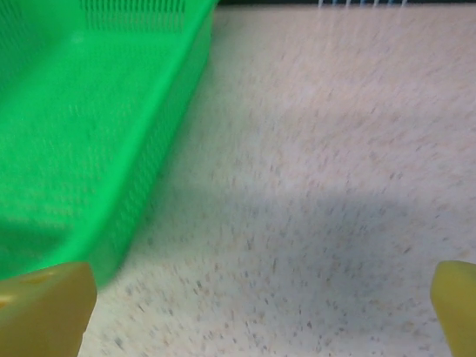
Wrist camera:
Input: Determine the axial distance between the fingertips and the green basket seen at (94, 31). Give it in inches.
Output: 14.9 in
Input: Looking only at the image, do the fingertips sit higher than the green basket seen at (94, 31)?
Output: No
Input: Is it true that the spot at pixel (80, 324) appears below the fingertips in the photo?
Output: Yes
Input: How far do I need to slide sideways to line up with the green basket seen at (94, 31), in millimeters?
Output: Left 208 mm
